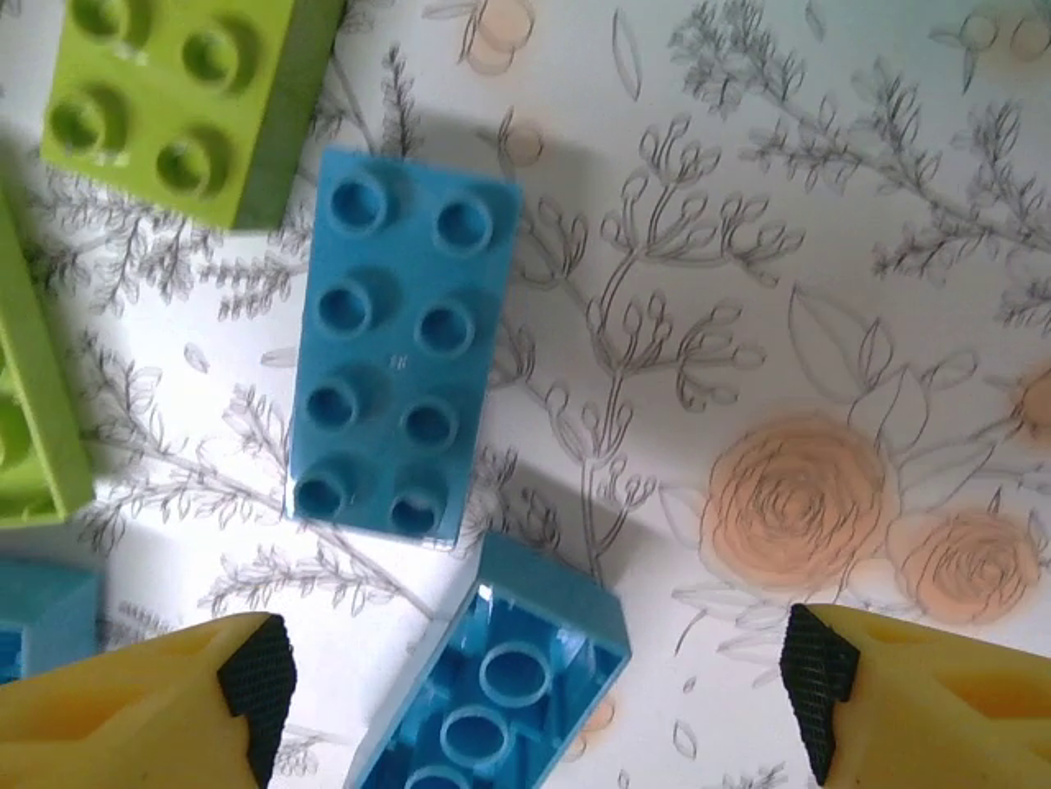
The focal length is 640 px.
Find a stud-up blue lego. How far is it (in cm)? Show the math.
Pixel: (394, 346)
Endpoints: (357, 529), (424, 166)
Size in pixels = sqrt((424 - 357)^2 + (529 - 166)^2) = 369 px
Actual size ≈ 6.1 cm
Distance from the camera = focal length * actual size / size in pixels = 640 * 6.1 / 369 = 10.6 cm
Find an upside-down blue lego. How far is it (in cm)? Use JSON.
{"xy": [493, 674], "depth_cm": 12.1}
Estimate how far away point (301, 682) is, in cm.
14.4
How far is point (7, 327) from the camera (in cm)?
11.2
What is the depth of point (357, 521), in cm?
11.1
